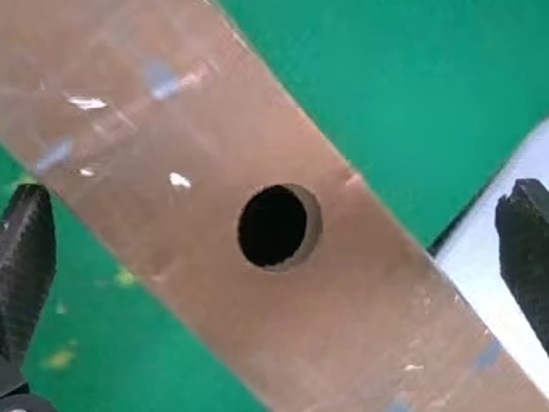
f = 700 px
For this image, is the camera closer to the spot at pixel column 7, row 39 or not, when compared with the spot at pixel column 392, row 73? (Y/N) Y
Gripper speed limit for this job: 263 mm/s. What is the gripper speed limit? The gripper speed limit is 263 mm/s.
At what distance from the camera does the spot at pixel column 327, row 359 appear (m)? 0.179 m
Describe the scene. A brown, cardboard-like piece with a round hole runs diagonally across a green surface. Dark gripper fingers show at the left and right edges, and a white object lies at the lower right.
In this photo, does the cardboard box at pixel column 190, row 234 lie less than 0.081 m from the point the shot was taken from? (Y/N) N
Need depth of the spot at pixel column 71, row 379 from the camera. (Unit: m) 0.426 m
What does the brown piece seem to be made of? It seems to be made of cardboard, with shiny clear tape on it.
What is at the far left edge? A dark, textured gripper finger
